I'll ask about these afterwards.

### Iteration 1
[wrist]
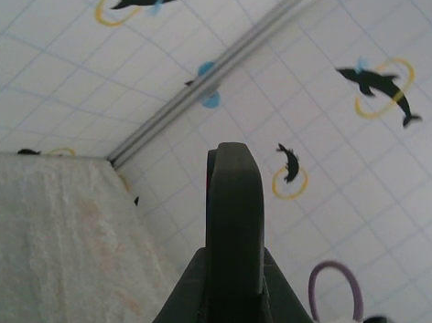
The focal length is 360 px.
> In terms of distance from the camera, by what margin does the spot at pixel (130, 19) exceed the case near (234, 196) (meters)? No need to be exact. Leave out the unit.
0.44
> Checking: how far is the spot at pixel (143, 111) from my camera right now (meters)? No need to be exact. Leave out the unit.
0.78
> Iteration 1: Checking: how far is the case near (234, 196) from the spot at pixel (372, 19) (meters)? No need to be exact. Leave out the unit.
0.77

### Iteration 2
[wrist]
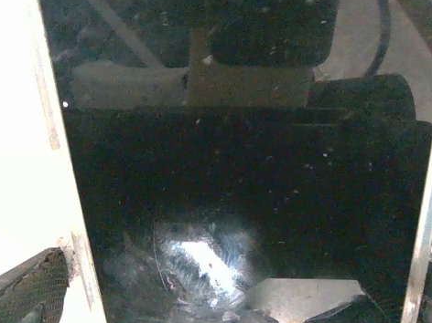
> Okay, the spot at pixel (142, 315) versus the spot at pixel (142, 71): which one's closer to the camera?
spot at pixel (142, 71)

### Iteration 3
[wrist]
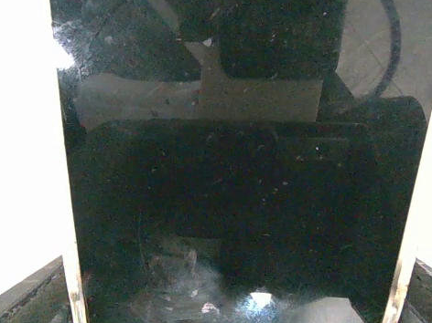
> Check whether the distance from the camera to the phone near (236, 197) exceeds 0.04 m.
yes
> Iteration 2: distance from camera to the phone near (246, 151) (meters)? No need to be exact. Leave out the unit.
0.08
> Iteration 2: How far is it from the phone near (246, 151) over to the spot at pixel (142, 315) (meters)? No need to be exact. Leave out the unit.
0.06

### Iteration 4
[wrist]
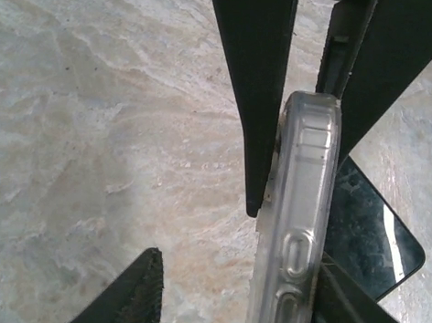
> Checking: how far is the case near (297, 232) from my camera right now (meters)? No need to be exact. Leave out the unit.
0.08
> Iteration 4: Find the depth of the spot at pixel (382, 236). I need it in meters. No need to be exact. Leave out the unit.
0.29
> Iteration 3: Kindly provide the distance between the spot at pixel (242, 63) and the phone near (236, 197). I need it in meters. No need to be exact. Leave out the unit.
0.03

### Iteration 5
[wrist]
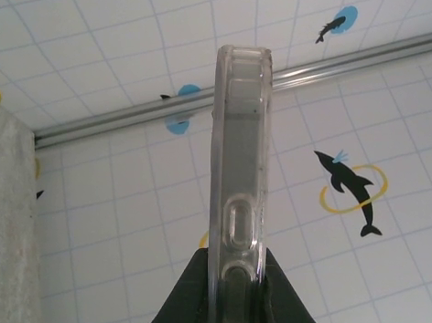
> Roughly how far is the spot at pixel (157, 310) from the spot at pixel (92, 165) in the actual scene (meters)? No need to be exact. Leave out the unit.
0.30
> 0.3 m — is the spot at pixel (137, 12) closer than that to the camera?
no
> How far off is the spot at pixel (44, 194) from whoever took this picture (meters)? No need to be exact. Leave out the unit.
0.71

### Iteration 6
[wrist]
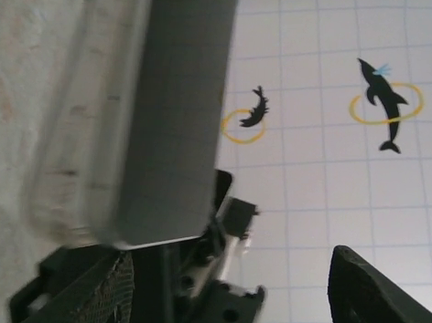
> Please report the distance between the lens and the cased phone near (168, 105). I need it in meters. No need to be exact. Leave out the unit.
0.12
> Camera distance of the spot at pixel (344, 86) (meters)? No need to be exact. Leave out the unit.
0.66
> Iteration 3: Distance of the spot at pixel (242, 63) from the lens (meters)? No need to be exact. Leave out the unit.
0.07
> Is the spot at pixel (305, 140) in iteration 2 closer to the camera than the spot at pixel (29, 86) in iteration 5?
yes
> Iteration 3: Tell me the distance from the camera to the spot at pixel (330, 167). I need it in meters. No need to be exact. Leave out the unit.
0.07
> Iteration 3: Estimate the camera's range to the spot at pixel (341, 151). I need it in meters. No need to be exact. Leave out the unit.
0.07
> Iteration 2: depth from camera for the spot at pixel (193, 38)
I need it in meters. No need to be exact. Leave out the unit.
0.07
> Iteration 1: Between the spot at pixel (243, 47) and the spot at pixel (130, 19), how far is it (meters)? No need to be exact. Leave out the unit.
0.31
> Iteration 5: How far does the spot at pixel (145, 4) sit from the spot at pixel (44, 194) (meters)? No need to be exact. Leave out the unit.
0.43
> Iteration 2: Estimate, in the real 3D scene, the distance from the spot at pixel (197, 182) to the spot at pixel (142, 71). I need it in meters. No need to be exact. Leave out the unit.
0.03
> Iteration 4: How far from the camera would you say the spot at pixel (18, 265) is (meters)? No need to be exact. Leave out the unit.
0.30
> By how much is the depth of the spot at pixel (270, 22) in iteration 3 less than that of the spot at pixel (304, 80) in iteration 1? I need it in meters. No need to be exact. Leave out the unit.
0.68
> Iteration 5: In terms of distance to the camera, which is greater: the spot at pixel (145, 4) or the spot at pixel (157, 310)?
spot at pixel (157, 310)
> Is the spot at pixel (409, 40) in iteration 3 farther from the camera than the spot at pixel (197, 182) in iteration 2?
no
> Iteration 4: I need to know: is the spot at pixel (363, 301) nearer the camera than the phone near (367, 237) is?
yes
